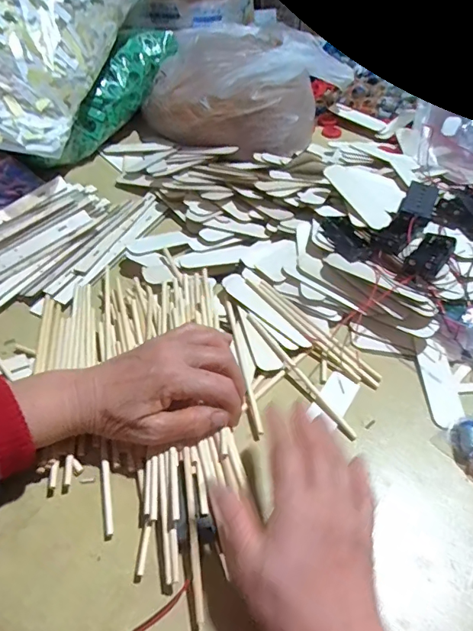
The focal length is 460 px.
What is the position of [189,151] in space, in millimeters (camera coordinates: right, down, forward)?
(-67, -232, 649)

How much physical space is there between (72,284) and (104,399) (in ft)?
0.618

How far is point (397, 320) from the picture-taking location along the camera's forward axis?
1.444ft

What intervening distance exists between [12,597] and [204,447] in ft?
0.511

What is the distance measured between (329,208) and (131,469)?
1.143ft

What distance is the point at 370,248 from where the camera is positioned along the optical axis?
0.471 meters

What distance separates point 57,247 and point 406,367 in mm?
384

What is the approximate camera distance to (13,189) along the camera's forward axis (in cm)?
54.4

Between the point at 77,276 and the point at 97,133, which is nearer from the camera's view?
the point at 77,276

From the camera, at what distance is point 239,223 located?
0.544 m

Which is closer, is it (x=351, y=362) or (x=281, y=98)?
(x=351, y=362)

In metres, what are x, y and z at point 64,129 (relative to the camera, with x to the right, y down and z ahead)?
(-0.197, -0.213, 0.524)

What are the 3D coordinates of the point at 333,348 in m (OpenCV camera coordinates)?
(0.091, 0.031, 0.431)

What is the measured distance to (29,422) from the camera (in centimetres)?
31.7

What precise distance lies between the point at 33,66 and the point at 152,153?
185mm

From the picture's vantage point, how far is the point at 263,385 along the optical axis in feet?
1.349

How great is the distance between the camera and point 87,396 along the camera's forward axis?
33.6 cm

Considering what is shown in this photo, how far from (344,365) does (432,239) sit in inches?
6.38

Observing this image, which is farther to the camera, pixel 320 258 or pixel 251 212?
pixel 251 212

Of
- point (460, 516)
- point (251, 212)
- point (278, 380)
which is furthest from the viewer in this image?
point (251, 212)

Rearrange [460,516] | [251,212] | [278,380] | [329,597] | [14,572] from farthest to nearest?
[251,212] > [278,380] > [460,516] > [14,572] > [329,597]

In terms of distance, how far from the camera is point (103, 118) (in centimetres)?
63.1

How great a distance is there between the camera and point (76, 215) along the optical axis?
521 millimetres
